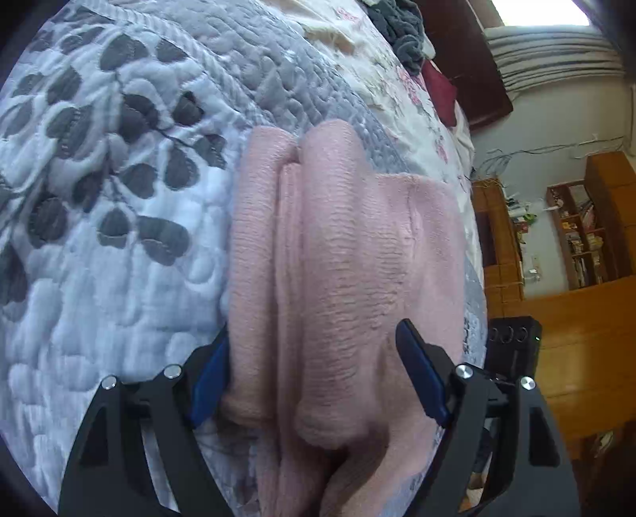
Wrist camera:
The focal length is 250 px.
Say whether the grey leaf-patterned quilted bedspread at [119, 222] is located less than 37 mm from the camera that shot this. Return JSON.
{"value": false}
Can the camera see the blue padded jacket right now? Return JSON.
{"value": false}
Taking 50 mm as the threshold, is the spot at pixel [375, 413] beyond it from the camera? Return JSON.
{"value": true}
